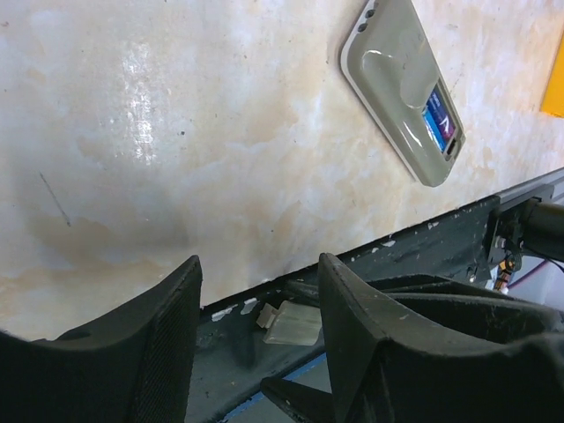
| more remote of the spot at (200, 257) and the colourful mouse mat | colourful mouse mat not visible |
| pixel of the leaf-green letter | no leaf-green letter in this image |
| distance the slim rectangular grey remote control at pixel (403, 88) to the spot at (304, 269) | 107 millimetres |
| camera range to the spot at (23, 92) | 102 millimetres |
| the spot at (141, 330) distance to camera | 74 millimetres |
